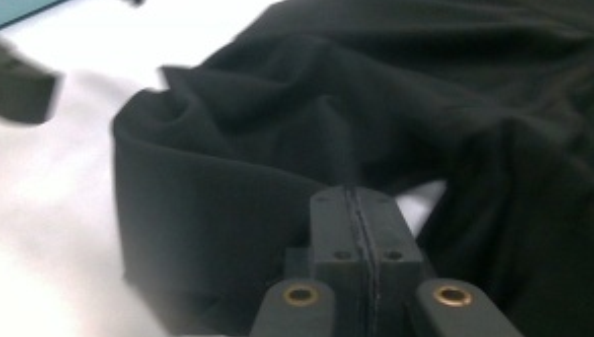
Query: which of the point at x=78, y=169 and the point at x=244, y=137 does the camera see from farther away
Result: the point at x=78, y=169
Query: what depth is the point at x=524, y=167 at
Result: 148 mm
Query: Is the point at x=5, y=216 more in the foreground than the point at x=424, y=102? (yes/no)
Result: no
